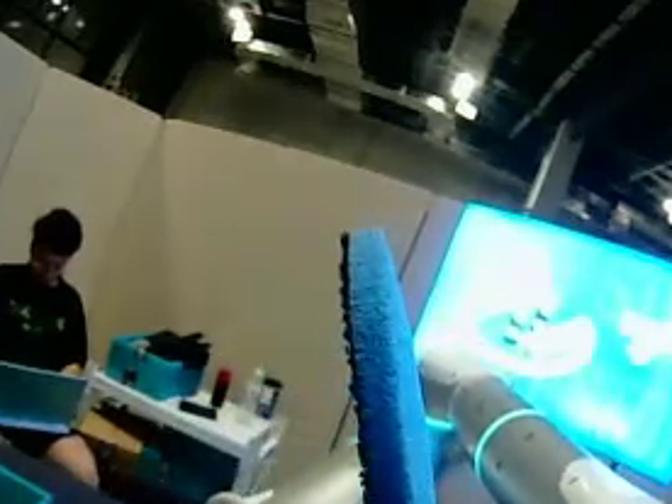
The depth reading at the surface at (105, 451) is 173 centimetres.
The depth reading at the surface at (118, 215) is 280 centimetres.
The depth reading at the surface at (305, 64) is 623 centimetres.
